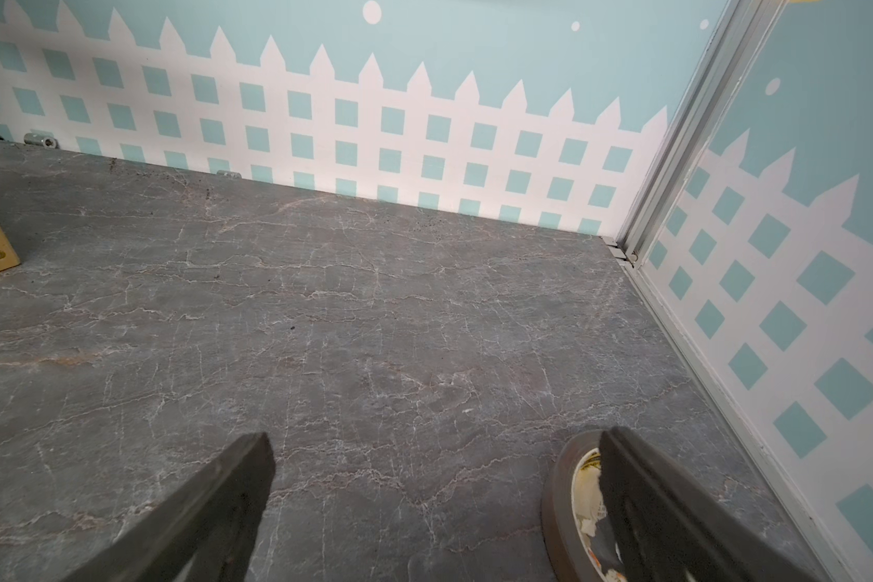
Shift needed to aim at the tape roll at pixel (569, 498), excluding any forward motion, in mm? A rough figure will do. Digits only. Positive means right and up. +73, -105
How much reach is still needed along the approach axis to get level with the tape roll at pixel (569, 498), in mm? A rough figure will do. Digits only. 54
